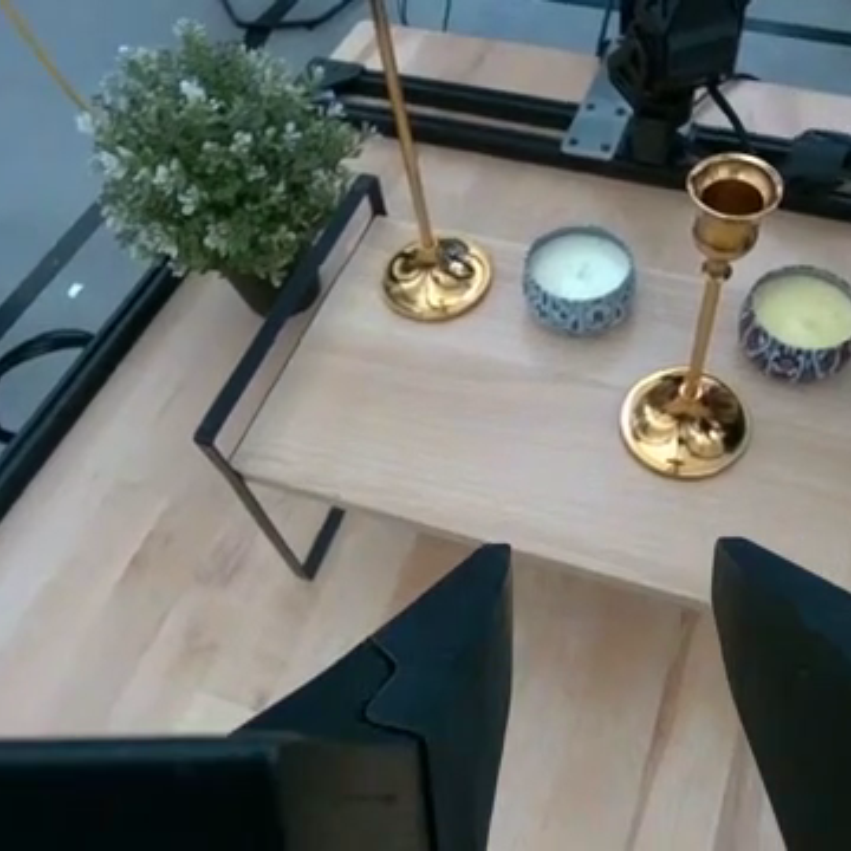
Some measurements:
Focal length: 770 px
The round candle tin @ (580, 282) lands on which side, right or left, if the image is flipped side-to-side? left
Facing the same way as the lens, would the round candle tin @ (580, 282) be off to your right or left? right
